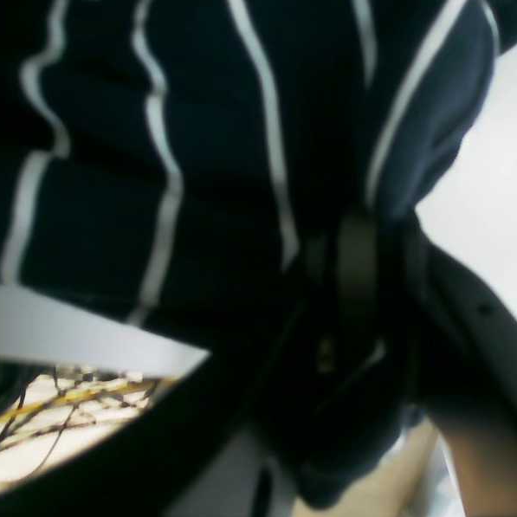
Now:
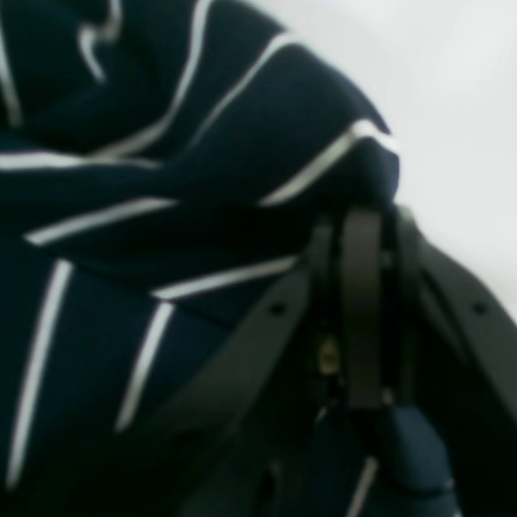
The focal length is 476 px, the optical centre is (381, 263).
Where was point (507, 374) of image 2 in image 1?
on the gripper
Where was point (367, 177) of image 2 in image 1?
moved
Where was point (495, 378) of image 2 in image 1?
on the gripper
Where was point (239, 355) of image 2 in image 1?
on the gripper
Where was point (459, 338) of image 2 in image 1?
on the gripper
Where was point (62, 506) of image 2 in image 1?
on the gripper
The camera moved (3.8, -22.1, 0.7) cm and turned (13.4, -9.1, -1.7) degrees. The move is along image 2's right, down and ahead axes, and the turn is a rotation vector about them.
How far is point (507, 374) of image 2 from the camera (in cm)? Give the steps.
In image 1: it moves with the camera, so can't triangulate
Depth by eye ≈ 6.8 cm
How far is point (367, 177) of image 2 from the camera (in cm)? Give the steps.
In image 1: it moved, so can't triangulate
Depth by eye ≈ 11.7 cm
